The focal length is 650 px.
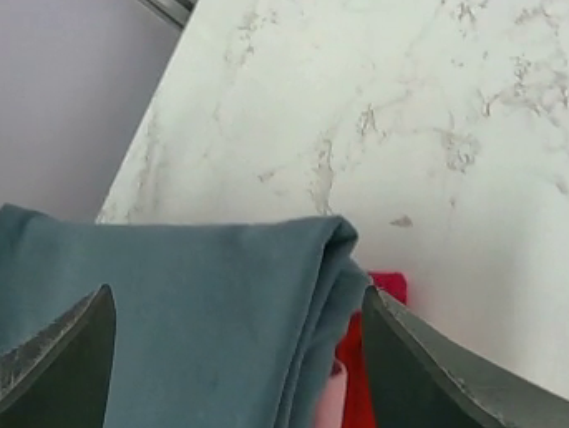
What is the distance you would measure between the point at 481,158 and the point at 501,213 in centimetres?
3.2

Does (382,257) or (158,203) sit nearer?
(382,257)

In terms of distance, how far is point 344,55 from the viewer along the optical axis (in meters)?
0.404

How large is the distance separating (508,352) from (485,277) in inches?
1.35

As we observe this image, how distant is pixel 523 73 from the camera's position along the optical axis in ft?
1.031

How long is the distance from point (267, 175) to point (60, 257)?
0.144 metres

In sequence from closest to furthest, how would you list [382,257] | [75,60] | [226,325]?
[226,325], [382,257], [75,60]

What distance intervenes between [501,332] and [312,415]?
98mm

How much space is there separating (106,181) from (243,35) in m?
0.192

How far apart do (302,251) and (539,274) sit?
110 millimetres

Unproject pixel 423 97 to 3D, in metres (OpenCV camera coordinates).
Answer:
(0.073, -0.062, 0.349)

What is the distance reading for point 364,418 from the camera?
0.827 feet

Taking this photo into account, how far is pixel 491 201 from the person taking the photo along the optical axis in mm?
298

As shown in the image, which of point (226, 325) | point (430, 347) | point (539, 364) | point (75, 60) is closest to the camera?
point (430, 347)

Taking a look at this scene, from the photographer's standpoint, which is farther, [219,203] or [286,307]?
[219,203]

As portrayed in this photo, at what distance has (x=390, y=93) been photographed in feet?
1.200

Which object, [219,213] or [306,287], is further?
[219,213]

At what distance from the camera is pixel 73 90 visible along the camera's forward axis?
55.2 cm

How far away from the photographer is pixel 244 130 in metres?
0.441

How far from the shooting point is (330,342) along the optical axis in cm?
22.3

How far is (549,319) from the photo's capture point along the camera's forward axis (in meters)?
0.260

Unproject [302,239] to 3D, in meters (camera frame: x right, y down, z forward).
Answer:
(0.006, 0.009, 0.226)

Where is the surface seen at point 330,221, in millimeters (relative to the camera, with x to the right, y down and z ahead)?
(16, 3, 227)
